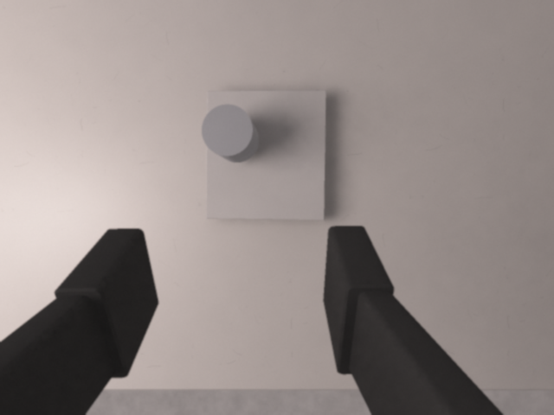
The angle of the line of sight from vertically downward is 3 deg.
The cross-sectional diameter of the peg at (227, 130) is 3.4 cm.
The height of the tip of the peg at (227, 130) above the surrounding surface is 3.8 cm.
